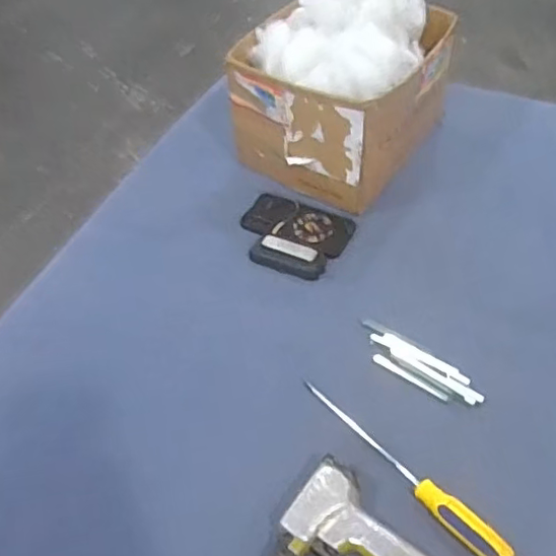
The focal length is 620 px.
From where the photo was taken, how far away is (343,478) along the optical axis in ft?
2.116

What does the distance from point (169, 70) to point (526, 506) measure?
2.363 meters

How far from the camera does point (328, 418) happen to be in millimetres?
730

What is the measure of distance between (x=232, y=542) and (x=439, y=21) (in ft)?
2.654

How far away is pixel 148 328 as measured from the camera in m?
0.829

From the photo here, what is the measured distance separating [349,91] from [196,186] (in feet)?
1.033

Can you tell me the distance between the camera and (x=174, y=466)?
701mm

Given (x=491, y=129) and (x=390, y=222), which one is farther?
(x=491, y=129)

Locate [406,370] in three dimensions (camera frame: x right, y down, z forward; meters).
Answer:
(0.160, 0.115, 0.765)

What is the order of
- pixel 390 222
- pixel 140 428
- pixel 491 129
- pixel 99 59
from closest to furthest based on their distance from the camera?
pixel 140 428, pixel 390 222, pixel 491 129, pixel 99 59

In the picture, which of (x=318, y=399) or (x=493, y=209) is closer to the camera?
(x=318, y=399)

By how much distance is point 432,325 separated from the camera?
805 millimetres

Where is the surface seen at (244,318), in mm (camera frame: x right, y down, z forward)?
(-45, 53, 828)

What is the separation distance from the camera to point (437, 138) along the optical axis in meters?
1.044

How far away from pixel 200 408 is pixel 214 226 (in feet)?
1.017

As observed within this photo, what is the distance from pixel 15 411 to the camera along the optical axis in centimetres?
75.6

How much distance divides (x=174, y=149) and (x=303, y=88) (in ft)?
1.059

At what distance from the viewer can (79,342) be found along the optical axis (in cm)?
81.5

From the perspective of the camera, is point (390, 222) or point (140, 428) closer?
point (140, 428)

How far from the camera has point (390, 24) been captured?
88.4 centimetres

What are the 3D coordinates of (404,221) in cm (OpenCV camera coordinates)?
(18.8, -8.4, 92.2)

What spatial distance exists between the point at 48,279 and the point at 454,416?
58.9 cm

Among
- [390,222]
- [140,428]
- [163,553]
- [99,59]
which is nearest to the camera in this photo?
[163,553]
